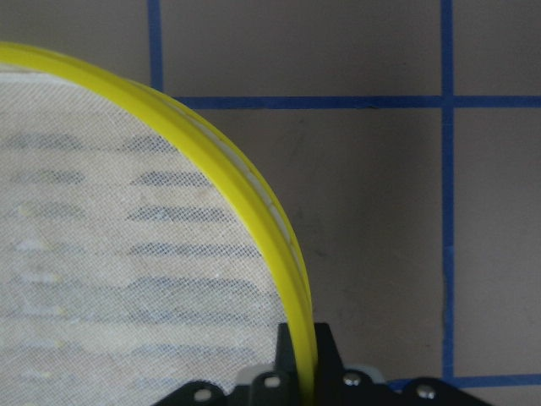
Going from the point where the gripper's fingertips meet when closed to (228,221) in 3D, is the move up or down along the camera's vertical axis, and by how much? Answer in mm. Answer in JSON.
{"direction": "up", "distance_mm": 52}

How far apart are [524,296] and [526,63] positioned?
0.195 m

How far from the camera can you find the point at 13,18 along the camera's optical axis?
30.3cm

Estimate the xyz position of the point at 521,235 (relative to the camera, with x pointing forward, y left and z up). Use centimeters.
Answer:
(32.8, -20.7, -3.0)

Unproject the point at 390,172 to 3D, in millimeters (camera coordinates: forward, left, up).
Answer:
(320, -94, 23)

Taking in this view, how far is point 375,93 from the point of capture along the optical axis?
0.316 m

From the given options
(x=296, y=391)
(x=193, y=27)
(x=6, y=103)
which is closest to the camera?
(x=296, y=391)

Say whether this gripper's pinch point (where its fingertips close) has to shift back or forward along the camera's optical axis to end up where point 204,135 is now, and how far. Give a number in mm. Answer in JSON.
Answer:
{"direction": "back", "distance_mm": 51}

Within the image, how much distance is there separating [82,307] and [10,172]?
0.191ft

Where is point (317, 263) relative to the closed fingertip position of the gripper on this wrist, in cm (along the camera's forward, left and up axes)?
(16.3, -2.4, 0.8)

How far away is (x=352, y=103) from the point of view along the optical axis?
316 mm

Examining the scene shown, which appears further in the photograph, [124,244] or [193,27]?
[193,27]

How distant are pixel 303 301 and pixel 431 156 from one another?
247mm

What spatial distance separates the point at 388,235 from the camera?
323 millimetres

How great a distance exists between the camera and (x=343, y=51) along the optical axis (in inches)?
12.31

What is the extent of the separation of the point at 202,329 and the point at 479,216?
0.871ft

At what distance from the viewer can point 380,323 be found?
0.328 metres

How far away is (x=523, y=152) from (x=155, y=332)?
12.51 inches

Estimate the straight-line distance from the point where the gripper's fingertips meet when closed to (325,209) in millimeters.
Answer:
172

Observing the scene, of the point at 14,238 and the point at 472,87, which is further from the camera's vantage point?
the point at 472,87

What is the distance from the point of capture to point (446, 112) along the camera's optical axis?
319 mm

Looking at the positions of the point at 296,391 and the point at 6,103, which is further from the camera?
the point at 6,103

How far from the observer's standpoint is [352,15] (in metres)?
0.311

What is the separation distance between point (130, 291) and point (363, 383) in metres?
0.094

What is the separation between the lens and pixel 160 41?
30.8 cm

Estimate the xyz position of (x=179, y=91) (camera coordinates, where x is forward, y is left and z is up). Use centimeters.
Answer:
(31.0, 7.6, 8.6)

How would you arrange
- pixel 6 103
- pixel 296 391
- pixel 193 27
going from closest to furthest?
pixel 296 391 < pixel 6 103 < pixel 193 27
